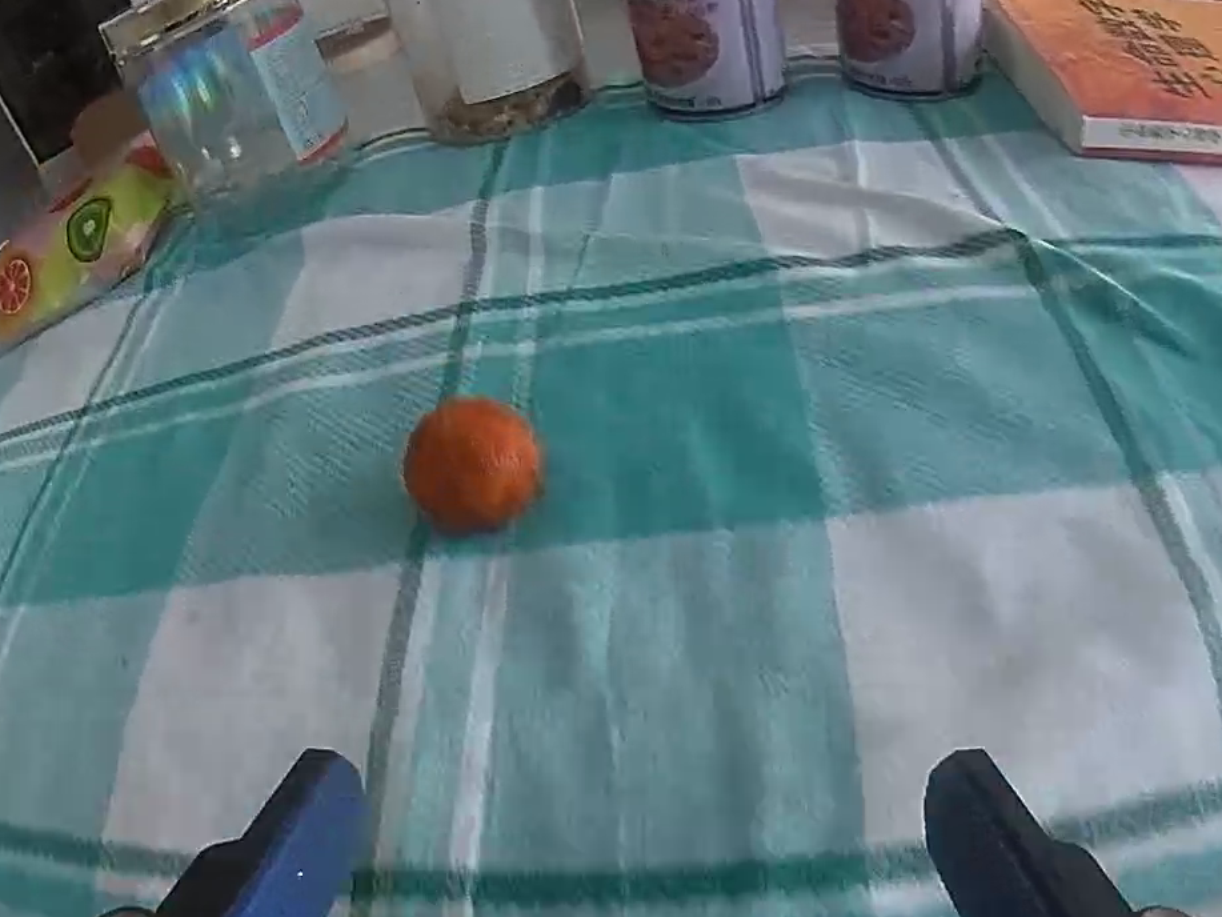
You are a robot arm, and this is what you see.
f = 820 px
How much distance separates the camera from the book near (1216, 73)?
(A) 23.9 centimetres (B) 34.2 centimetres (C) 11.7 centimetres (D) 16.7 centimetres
(A)
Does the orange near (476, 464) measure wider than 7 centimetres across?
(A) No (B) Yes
(A)
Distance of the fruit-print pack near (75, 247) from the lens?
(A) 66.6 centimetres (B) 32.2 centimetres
(B)
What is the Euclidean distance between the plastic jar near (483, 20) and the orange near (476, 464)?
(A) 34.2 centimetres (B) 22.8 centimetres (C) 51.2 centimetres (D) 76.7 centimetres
(B)
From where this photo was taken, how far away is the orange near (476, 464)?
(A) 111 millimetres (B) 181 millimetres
(B)
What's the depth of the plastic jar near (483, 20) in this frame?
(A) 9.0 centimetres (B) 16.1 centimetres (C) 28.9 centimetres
(C)
